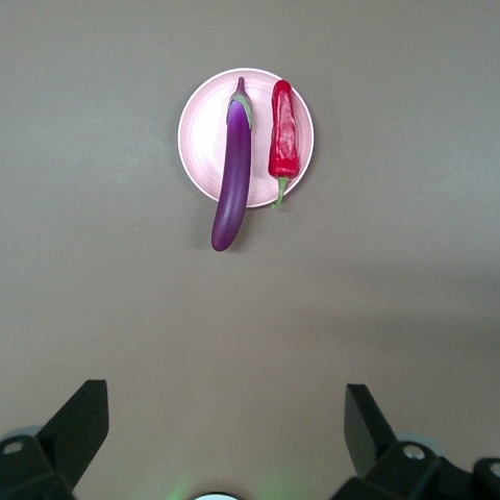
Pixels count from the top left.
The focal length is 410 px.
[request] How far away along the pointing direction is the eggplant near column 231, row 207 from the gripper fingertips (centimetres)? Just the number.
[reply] 39.9
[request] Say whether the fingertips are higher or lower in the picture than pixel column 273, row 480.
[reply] higher
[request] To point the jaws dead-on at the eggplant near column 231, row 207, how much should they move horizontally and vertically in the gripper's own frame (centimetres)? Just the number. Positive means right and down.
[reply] [-1.8, -9.2]
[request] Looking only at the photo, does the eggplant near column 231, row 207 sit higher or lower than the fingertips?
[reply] higher
